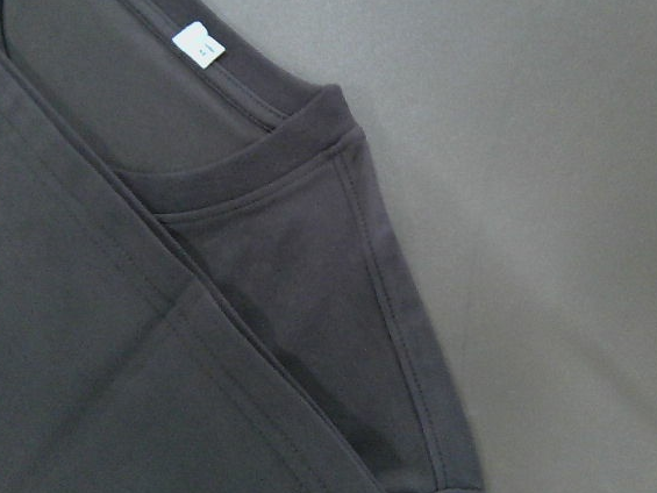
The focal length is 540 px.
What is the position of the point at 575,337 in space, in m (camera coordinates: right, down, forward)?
(0.086, 0.032, 0.186)

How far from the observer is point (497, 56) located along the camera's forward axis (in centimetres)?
19.8

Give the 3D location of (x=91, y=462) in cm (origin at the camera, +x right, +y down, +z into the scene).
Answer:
(-8.9, 8.1, 20.6)

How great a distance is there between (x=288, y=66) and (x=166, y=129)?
54 mm

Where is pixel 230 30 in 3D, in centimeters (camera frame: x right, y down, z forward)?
(-3.9, -8.6, 21.3)

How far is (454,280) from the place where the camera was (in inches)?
7.62

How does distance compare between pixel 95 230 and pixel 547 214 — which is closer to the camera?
pixel 547 214

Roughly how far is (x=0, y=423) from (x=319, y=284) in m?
0.136

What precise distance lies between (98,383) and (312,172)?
0.376ft

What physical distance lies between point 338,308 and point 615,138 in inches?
4.60

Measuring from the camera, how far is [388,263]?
0.645ft

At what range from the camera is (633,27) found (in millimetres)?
192

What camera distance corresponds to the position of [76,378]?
0.210 meters

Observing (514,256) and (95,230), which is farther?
(95,230)

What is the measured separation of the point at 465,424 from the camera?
0.188 meters

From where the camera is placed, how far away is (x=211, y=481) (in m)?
0.198

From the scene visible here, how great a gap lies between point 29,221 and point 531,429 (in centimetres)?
20.6

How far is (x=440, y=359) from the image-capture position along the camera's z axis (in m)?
0.192

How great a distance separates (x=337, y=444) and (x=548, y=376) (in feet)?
0.254

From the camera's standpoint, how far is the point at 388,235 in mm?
197

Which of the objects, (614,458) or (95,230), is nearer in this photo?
(614,458)
